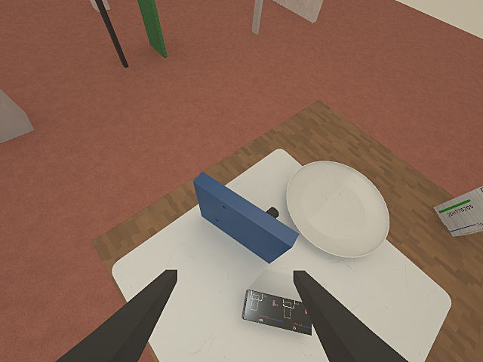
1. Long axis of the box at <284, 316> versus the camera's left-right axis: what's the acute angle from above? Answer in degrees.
approx. 12 deg
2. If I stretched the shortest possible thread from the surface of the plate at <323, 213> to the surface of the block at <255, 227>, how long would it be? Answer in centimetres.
approx. 6 centimetres
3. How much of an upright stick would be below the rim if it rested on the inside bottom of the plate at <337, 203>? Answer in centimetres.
approx. 2 centimetres
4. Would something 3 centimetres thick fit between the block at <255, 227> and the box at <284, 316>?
yes
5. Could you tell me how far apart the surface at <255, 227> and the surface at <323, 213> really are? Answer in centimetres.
approx. 23 centimetres
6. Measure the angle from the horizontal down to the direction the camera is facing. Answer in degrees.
approx. 60 deg
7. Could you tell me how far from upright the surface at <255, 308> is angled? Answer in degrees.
approx. 90 deg
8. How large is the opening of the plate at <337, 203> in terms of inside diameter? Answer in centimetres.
approx. 22 centimetres
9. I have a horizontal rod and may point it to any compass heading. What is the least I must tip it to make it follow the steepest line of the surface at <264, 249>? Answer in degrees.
approx. 90 deg
